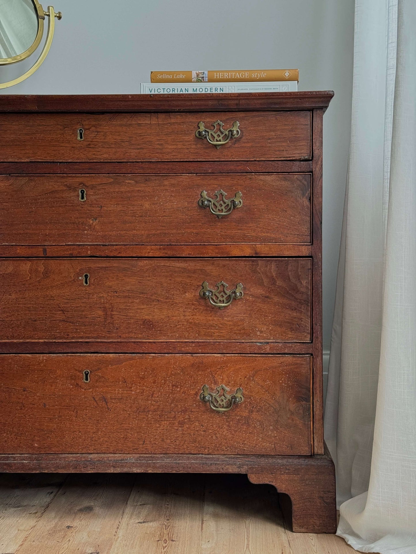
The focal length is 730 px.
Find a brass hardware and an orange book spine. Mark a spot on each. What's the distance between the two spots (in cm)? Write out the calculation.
Brass hardware: at (218, 133), depth ≈ 121.6 cm
Orange book spine: at (226, 76), depth ≈ 127.5 cm
Gap in the image plane ≈ 11.3 cm
Depth gap = 127.5 - 121.6 = 5.9 cm
Straight-line distance = √(gap in the image plane² + depth gap²) = √(11.3² + 5.9²) = 12.7 cm
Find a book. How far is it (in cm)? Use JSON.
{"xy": [218, 87], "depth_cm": 126.8}
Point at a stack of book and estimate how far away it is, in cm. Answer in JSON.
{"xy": [221, 81], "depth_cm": 127.3}
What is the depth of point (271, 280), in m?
1.218
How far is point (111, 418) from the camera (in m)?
1.237
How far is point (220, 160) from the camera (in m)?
1.217
